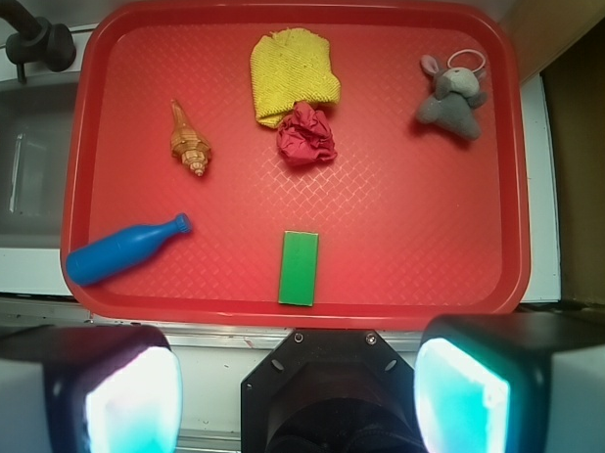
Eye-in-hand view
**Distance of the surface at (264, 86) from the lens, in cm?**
30.0 centimeters

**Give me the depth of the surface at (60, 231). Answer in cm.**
31.1 centimeters

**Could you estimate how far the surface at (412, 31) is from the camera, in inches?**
13.0 inches

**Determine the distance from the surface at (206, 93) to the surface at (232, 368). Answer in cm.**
27.4 centimeters

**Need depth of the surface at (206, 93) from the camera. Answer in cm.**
31.8 centimeters

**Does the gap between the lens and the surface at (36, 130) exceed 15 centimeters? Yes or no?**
yes

